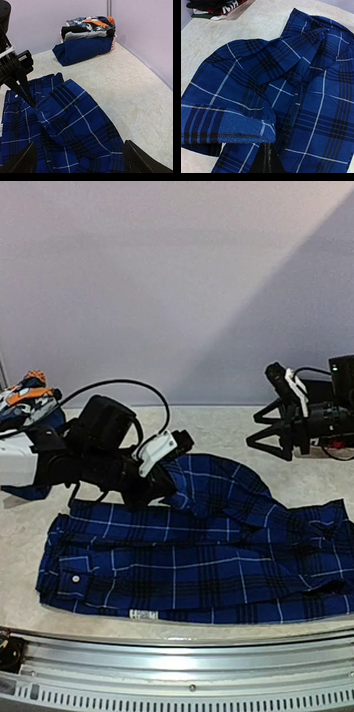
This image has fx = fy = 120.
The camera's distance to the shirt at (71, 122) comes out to 25 cm.
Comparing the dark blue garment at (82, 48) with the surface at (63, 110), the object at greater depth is the dark blue garment at (82, 48).
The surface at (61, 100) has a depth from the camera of 25 cm.
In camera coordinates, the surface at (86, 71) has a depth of 54 cm.
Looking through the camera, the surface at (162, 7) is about 36 cm away.
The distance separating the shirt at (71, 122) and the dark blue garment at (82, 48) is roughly 40 cm.
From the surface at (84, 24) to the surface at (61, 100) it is 45 cm.
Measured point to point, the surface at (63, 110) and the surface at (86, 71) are 32 cm apart.
